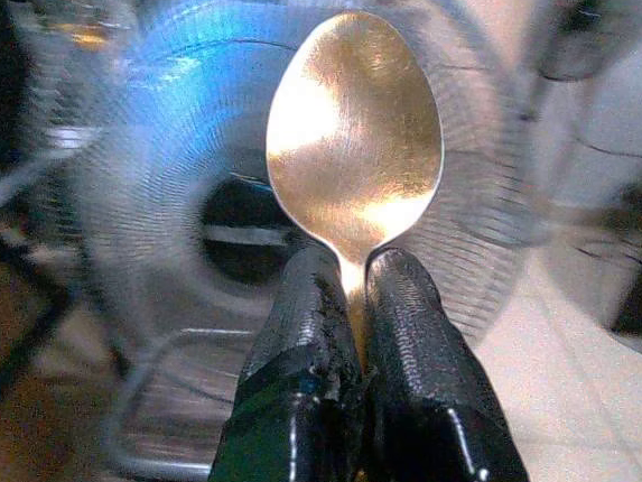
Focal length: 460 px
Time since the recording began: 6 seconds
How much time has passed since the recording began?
6 seconds
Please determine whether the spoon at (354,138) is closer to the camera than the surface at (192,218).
Yes.
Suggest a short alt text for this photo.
Gripper holding a gold-coloured spoon
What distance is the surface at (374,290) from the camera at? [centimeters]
8.4 centimetres.
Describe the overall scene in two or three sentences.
Two black gripper fingers hold a shiny gold-coloured spoon upright in the middle of the view. Behind it is a blurry, round object with fine ridges or wires and a dark centre, tinted blue on one side. A pale floor is visible at the lower right.
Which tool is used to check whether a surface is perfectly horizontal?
A spirit level
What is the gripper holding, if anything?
A gold-coloured spoon, by its handle
